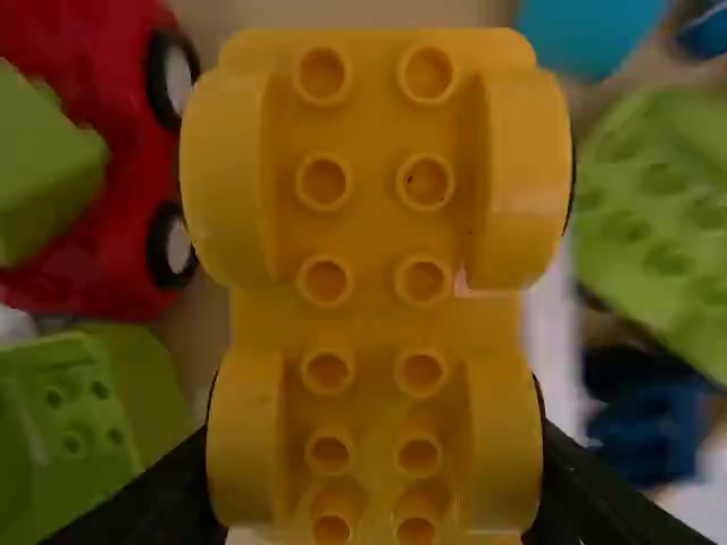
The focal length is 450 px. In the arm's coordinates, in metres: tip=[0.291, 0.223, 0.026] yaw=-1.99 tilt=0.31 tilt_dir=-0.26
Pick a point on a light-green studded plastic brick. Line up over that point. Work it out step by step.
Light-green studded plastic brick: at (671, 227)
Going straight down, the gripper lands at: (375, 437)
Offset right in the image ≈ 0.076 m
Offset up in the image ≈ 0.043 m
Image right, in the arm's axes = (cos(yaw), sin(yaw)) = (cos(-1.99), sin(-1.99)) = (-0.407, -0.913)
Image up, in the arm's axes = (-sin(yaw), cos(yaw)) = (0.913, -0.407)
Move = offset right × image right + offset up × image up = 0.076 × (-0.407, -0.913) + 0.043 × (0.913, -0.407) = (0.008, -0.087) m
Goal = tip + move = (0.291, 0.223) + (0.008, -0.087) = (0.299, 0.136) m
Length of the move = √(0.008² + (-0.087)²) = 0.087 m
Lined up before the move (within 0.02 m)? 0.087 ≥ 0.02, so no
